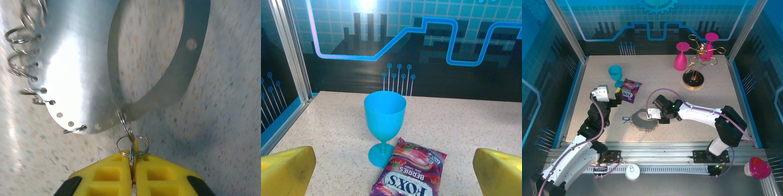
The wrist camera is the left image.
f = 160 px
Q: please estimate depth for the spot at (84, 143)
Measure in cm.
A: About 13.9 centimetres.
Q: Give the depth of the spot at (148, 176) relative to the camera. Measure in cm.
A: I'd say 7.0 centimetres.
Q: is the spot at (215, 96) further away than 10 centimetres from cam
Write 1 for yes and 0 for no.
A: 1
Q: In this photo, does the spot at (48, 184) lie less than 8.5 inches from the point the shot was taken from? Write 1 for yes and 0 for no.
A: 1
